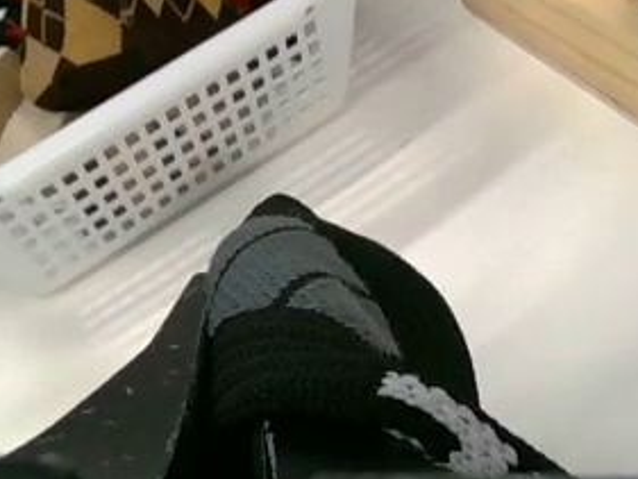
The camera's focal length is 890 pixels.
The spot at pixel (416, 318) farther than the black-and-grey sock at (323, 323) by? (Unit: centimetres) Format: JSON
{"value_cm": 3.1}
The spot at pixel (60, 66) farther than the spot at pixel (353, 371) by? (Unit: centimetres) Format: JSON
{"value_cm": 34.7}
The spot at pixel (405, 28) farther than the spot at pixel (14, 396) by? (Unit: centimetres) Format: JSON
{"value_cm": 9.2}
